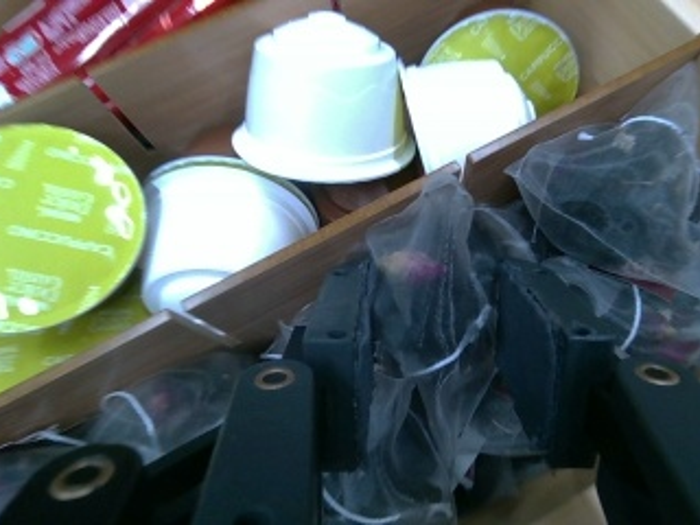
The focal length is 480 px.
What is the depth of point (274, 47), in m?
0.12
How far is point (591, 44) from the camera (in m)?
0.14
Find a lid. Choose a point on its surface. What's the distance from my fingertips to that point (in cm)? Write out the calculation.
Where the fingertips would meet: pixel (432, 290), depth ≈ 11.2 cm
Lid: pixel (36, 191), depth ≈ 11.3 cm
Forward = object depth − fingertip depth = 11.3 − 11.2 = 0.1 cm
Right of the fingertips ≈ -9.5 cm
Down from the fingertips ≈ -2.3 cm
Distance = √(forward² + right² + down²) = √(0.1² + (-9.5)² + (-2.3)²) = 9.8 cm
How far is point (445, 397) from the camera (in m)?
0.10
